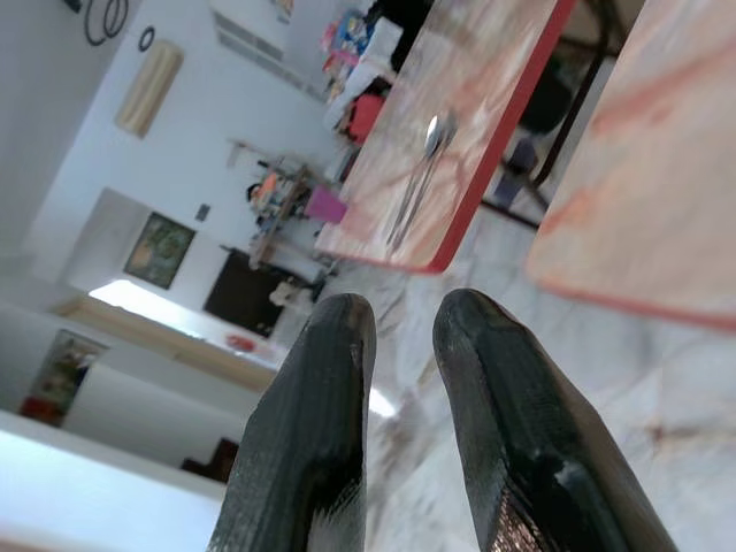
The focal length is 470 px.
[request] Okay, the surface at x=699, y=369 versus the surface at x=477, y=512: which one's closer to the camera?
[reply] surface at x=477, y=512
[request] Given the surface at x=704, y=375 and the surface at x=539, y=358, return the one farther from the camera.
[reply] surface at x=704, y=375
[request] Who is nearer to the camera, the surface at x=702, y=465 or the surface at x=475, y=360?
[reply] surface at x=475, y=360
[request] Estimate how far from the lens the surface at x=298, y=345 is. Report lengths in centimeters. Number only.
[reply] 7.4
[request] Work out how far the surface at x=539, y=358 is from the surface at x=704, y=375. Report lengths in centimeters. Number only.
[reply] 100.1
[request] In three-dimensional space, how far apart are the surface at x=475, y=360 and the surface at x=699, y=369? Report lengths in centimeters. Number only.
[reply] 101.0
